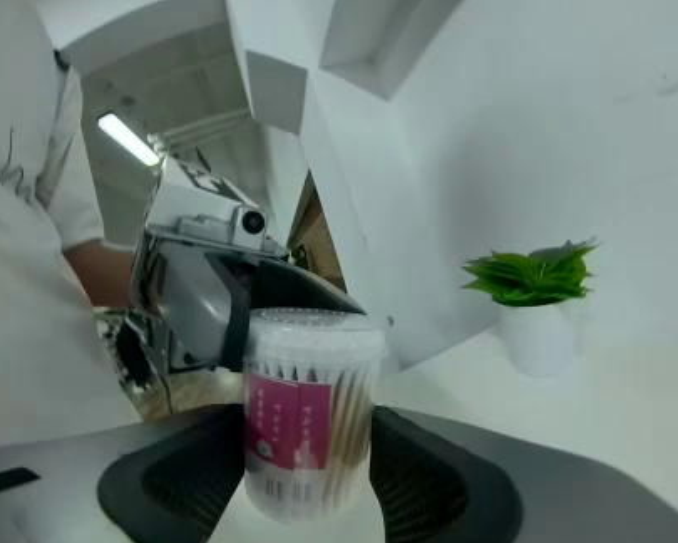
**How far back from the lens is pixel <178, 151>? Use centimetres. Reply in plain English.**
Pixel <178, 151> sits 285.3 cm from the camera.

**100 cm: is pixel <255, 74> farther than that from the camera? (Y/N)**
N.

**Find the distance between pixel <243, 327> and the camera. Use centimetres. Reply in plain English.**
In this image, the depth of pixel <243, 327> is roughly 7.5 cm.

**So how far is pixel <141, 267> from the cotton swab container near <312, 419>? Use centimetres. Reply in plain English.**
The distance separating pixel <141, 267> and the cotton swab container near <312, 419> is roughly 13.9 cm.

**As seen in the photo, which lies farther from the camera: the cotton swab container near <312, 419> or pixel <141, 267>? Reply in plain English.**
In terms of distance to the camera, between the cotton swab container near <312, 419> and pixel <141, 267> the larger belongs to pixel <141, 267>.

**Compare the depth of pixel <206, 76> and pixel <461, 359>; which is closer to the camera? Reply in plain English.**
Between pixel <206, 76> and pixel <461, 359>, the one more in the foreground is pixel <461, 359>.

